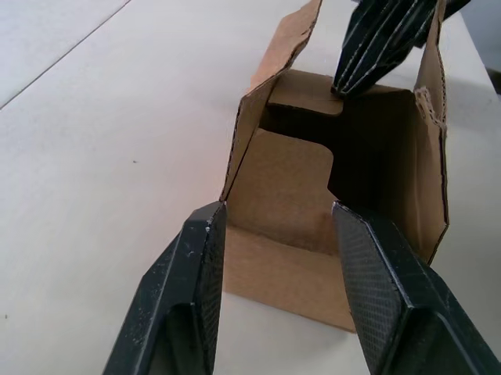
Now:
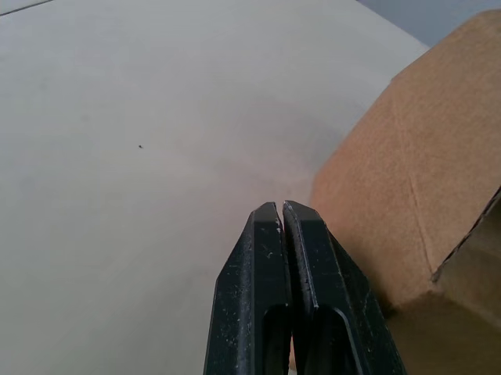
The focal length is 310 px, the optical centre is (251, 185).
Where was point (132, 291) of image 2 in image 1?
[138, 266]
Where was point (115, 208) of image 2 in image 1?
[122, 215]
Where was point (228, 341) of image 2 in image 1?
on the gripper
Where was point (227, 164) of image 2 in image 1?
[201, 164]
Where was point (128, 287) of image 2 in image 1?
[135, 264]
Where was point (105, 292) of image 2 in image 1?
[121, 270]
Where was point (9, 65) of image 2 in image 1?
[38, 129]
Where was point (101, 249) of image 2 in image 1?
[116, 243]
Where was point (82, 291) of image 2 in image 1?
[107, 271]
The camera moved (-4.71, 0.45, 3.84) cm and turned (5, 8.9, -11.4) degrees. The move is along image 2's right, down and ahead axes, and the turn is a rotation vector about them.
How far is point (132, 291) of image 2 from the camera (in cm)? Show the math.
Match in image 1: (138, 266)
Lens distortion: small
Without the rotation = (138, 266) rotated by (-5, -8.9, 11.4) degrees = (58, 271)
Disparity in x = 58 - 132 = -74 px
Pixels from centre = 58 - 251 = -193 px
Depth = (focal length · move right - pixels from centre · move ahead) / disparity = (310 · (-4.71) - (-193) · 3.84) / (-74) = (-1460.1 - (-741.12)) / (-74) = -718.98 / (-74) = 9.7 cm
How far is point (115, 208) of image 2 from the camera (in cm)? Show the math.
Match in image 1: (122, 215)
Lens distortion: small
Without the rotation = (122, 215) rotated by (-5, -8.9, 11.4) degrees = (53, 212)
Disparity in x = 53 - 115 = -62 px
Pixels from centre = 53 - 251 = -198 px
Depth = (focal length · move right - pixels from centre · move ahead) / disparity = (310 · (-4.71) - (-198) · 3.84) / (-62) = (-1460.1 - (-760.32)) / (-62) = -699.78 / (-62) = 11.3 cm
